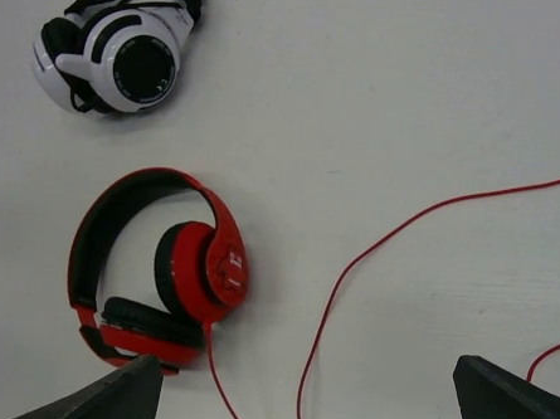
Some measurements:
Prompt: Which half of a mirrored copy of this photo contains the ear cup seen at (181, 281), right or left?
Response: right

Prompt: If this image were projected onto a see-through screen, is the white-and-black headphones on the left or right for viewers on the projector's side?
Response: left

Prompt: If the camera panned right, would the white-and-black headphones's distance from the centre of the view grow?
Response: yes

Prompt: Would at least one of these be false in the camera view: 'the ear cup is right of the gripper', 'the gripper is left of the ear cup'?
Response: yes

